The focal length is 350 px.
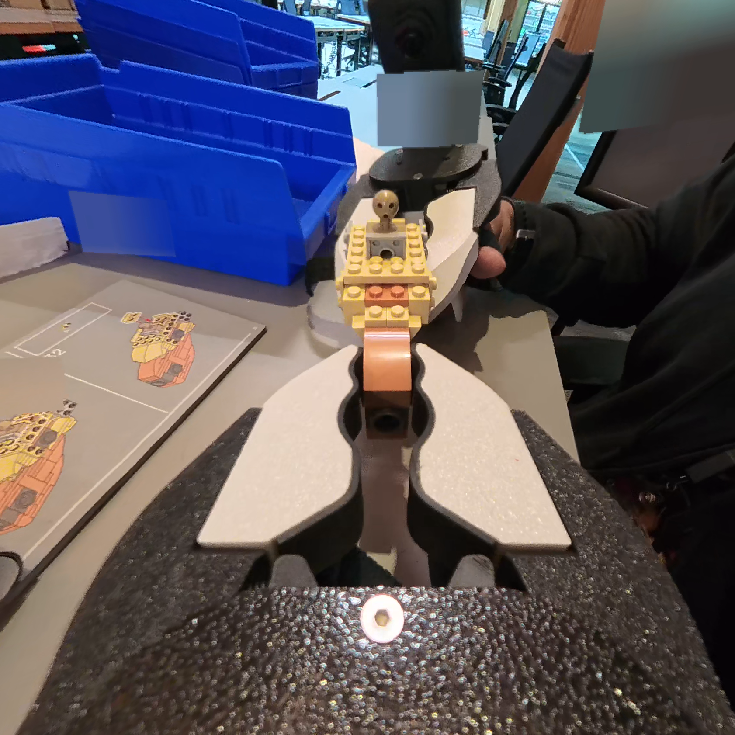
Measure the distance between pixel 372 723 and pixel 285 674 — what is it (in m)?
0.01

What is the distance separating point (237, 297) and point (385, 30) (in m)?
0.20

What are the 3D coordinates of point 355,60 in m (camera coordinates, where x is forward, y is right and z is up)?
(5.157, -0.150, 4.338)

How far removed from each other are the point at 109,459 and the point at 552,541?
0.683ft

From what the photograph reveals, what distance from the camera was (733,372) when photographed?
0.18 meters

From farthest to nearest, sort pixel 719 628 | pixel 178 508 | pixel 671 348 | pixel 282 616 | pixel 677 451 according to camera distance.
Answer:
pixel 671 348
pixel 677 451
pixel 719 628
pixel 178 508
pixel 282 616

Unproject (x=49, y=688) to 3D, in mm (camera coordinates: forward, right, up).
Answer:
(47, -41, -42)

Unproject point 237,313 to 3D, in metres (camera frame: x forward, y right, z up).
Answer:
(0.287, -0.102, 0.042)

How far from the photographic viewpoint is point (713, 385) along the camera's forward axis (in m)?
0.18

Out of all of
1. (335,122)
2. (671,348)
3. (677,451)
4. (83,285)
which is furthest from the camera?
(335,122)

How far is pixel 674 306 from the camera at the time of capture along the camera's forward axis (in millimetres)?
239

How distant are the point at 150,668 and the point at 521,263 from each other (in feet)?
1.03

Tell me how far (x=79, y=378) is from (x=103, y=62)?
64.4 centimetres

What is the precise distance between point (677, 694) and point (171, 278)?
35.7 cm

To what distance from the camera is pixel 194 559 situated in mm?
61

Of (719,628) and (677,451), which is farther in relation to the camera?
(677,451)

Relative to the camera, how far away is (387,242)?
0.446 ft

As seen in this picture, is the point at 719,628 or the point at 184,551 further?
the point at 719,628

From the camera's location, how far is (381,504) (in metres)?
0.19

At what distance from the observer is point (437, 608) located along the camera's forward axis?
0.05m

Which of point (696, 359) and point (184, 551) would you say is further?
point (696, 359)

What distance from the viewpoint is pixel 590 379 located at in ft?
1.38

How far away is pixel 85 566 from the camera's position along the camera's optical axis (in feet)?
0.51
